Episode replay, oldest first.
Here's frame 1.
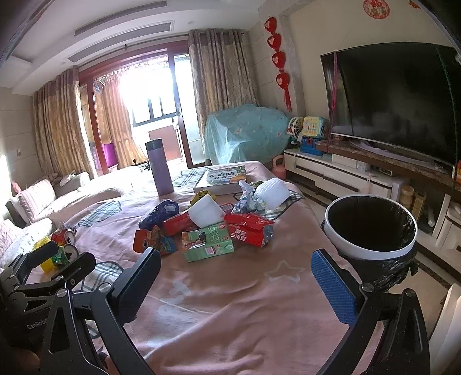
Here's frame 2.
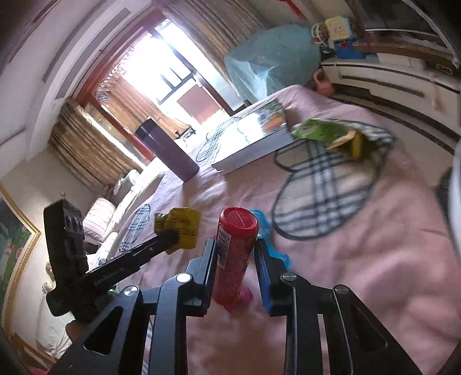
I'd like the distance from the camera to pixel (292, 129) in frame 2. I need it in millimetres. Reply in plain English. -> Its depth is about 260 millimeters.
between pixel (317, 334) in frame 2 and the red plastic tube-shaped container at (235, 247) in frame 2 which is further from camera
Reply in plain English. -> That's the red plastic tube-shaped container at (235, 247) in frame 2.
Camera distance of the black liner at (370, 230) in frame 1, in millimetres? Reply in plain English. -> Maybe 328 millimeters.
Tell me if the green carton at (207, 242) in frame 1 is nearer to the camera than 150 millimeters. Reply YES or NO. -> NO.
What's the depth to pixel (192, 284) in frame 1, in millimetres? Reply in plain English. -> Roughly 235 millimeters from the viewpoint.
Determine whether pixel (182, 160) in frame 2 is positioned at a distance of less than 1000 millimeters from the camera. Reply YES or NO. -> YES.
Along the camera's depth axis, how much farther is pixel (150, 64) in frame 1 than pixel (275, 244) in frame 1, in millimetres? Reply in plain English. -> Roughly 2145 millimeters.
